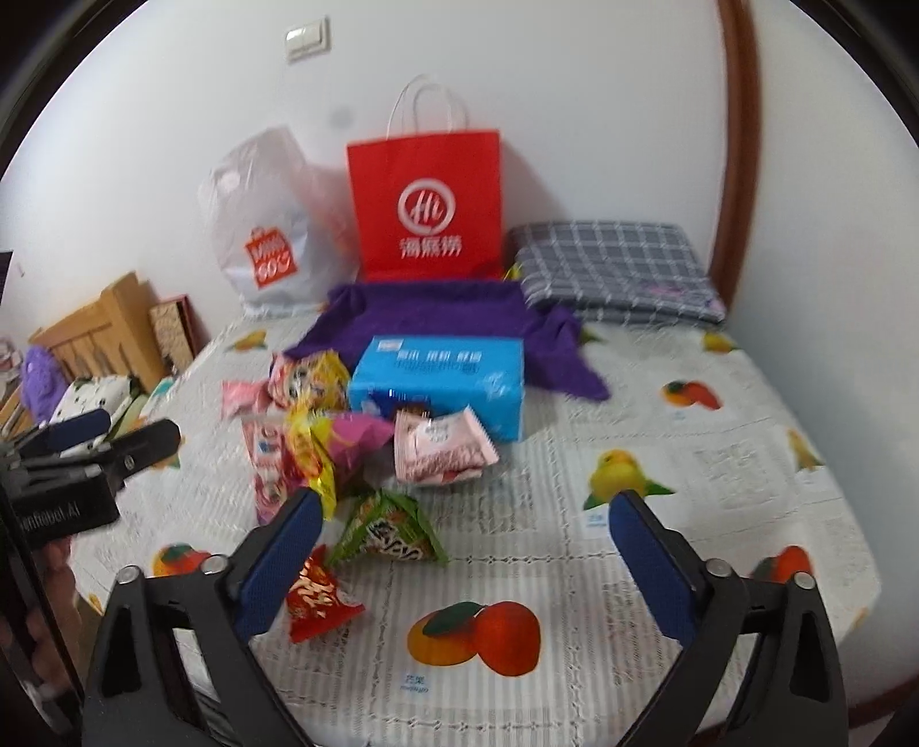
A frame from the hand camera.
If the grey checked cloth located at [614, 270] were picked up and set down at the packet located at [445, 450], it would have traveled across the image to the left.
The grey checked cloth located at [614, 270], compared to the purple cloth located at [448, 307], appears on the right side in the image.
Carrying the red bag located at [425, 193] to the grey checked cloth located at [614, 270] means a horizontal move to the right in the frame.
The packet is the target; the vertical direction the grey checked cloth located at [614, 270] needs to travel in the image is down.
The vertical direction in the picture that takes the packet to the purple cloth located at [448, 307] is up.
